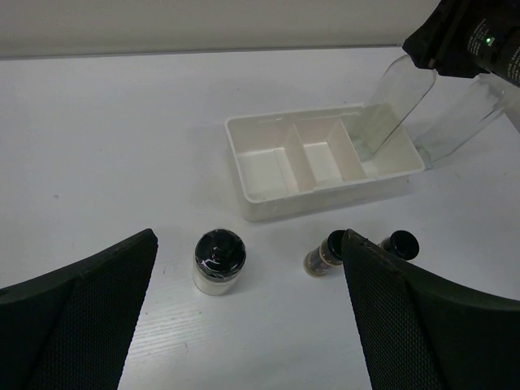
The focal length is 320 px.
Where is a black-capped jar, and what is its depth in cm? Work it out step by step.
Location: (219, 259)
Opposite edges: (194, 254), (240, 270)
Apparent size = sqrt((240 - 194)**2 + (270 - 254)**2) = 49 px
Physical size ~ 5.4 cm
Depth = focal length * physical size / apparent size = 320 * 5.4 / 49 = 35.3 cm
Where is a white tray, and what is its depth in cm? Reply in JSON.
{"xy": [295, 162], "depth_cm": 54.0}
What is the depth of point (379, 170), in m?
0.578
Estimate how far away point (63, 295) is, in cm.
7.9
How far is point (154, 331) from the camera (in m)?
0.411
